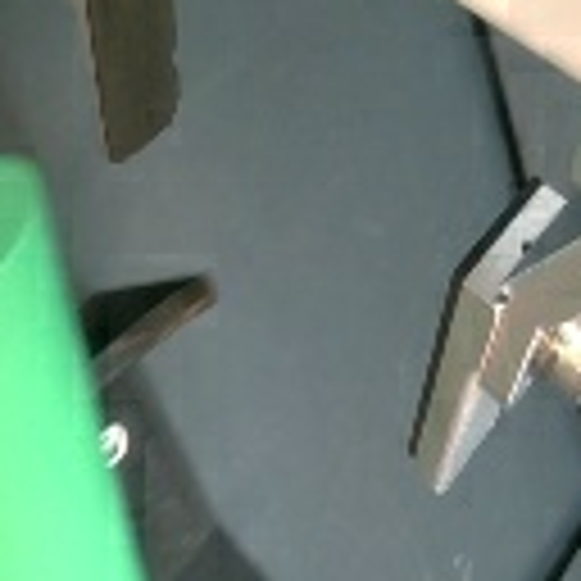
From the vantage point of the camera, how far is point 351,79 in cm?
30.8

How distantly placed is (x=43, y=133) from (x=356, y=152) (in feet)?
0.436

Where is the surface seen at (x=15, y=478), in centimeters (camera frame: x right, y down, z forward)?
(-5.1, 2.6, 12.5)

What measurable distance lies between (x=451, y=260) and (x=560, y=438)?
0.109 m

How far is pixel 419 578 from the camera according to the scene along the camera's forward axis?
0.323 metres

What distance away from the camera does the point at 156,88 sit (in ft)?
0.463

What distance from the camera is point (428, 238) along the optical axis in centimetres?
33.2

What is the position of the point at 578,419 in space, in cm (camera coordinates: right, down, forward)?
(15.8, 5.4, 39.6)

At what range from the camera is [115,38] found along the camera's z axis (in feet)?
0.428

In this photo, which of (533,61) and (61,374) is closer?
(61,374)

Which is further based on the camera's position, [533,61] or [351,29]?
[533,61]

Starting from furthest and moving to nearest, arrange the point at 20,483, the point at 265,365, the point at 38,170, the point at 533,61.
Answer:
1. the point at 533,61
2. the point at 265,365
3. the point at 38,170
4. the point at 20,483

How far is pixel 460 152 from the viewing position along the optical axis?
346 mm

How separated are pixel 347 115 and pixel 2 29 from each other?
0.140 m

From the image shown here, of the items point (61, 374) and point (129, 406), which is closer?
point (61, 374)

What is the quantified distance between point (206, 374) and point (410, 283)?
108mm

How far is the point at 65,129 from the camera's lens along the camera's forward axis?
23.5cm

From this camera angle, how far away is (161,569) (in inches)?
9.47

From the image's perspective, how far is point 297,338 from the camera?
0.287 meters

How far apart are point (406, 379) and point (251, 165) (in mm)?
104

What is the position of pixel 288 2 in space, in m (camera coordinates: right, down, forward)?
(-0.001, -0.084, 0.290)

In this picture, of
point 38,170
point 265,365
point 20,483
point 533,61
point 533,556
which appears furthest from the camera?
point 533,556

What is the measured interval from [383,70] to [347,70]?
0.067 ft
